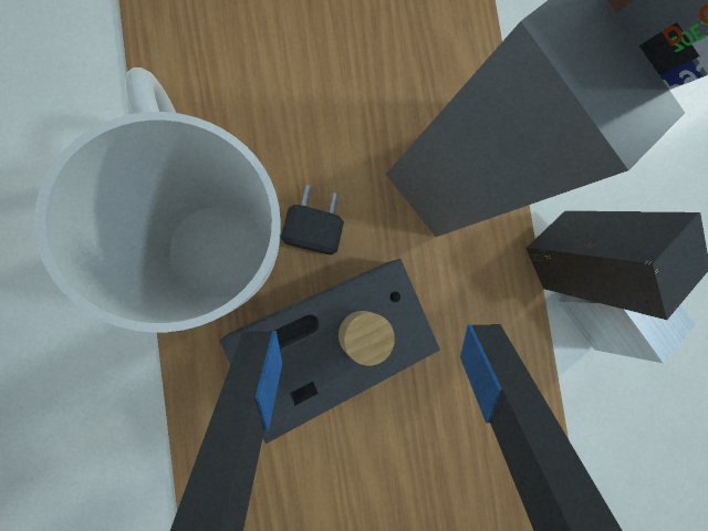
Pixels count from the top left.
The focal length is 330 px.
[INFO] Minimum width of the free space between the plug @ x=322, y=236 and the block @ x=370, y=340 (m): 0.020 meters
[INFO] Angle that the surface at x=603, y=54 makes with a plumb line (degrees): 90°
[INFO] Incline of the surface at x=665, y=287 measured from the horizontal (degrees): 18°
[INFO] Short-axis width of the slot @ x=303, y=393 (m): 0.008 meters
